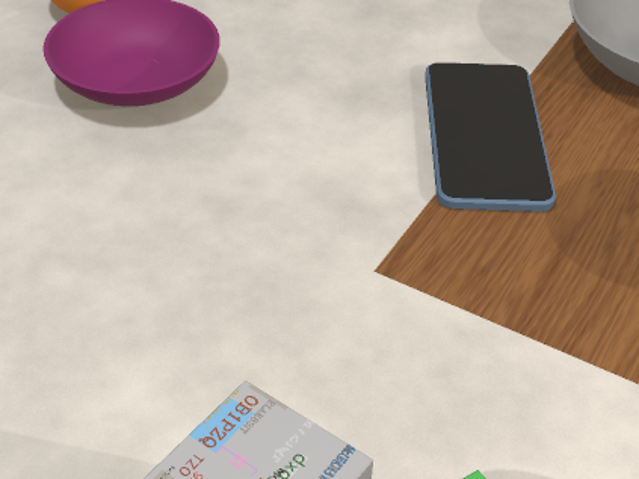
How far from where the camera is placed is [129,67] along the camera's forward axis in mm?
727

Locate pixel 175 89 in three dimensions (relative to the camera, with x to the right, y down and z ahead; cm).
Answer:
(-9.1, -9.5, 67.4)

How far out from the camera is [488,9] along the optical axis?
80.3cm

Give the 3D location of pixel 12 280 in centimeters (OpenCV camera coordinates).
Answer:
(-16.9, 2.2, 58.1)

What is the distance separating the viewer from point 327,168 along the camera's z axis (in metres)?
0.66

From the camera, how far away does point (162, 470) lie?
0.40m

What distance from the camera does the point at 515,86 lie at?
71.5cm

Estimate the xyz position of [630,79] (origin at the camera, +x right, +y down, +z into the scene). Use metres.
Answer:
(0.206, -0.106, 0.707)

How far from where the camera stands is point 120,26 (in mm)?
746

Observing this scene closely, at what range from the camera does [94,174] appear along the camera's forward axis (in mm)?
649

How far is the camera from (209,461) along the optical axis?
407 millimetres

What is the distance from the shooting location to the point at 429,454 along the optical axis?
505 mm
